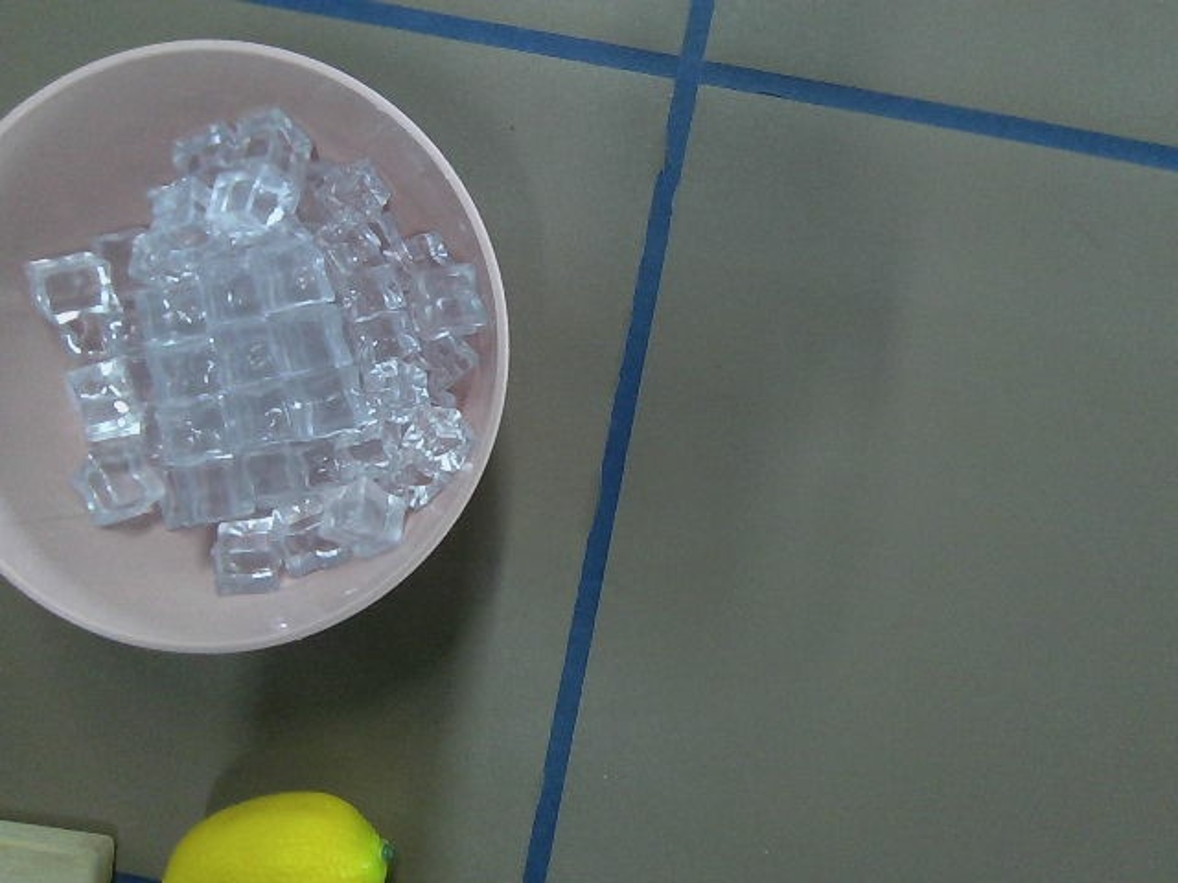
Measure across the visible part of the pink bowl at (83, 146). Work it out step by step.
True size ≈ 19.8 cm
Edge pixels: (254, 45), (254, 648)
Size in the image = 648 - 45 = 603 px
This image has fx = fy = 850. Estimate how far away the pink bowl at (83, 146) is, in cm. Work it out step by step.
Distance from the camera = focal length · true size / size in the image = 850 · 19.8 / 603 = 27.9 cm
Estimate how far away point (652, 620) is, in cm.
37.4
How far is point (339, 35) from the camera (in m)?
0.373
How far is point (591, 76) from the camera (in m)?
0.371
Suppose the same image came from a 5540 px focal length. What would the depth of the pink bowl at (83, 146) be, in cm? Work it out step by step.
Distance from the camera = focal length · true size / size in the image = 5540 · 19.8 / 603 = 181.9 cm
